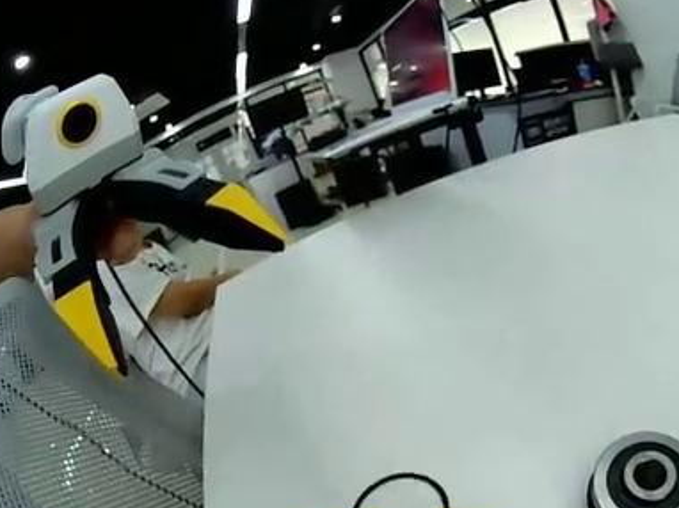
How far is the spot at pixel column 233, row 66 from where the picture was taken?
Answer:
Along the camera's viewing axis, the spot at pixel column 233, row 66 is 446.0 cm out.
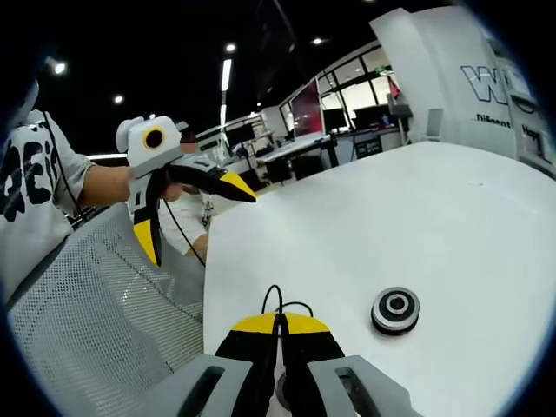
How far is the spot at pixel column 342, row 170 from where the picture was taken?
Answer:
Along the camera's viewing axis, the spot at pixel column 342, row 170 is 57.2 cm out.
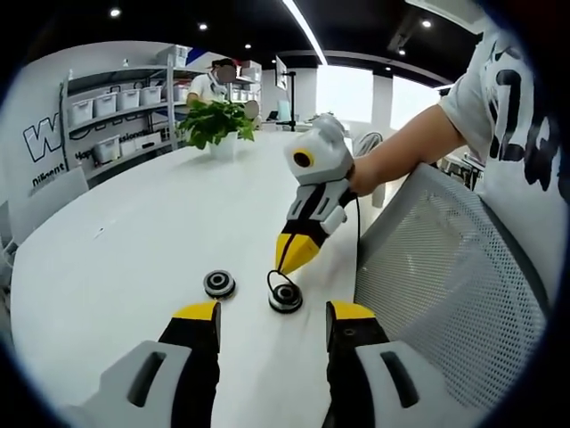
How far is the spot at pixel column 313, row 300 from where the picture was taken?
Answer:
Along the camera's viewing axis, the spot at pixel column 313, row 300 is 23.2 cm out.
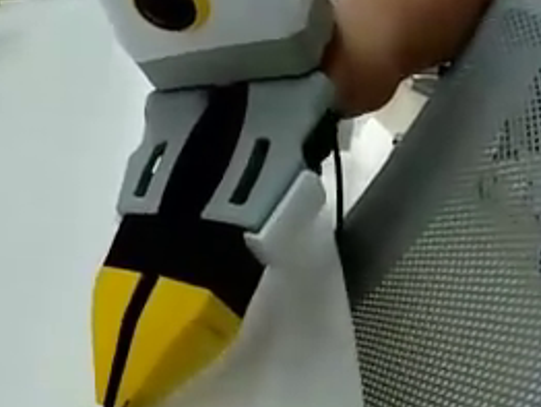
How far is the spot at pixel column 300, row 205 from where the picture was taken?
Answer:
Along the camera's viewing axis, the spot at pixel column 300, row 205 is 13.6 cm out.
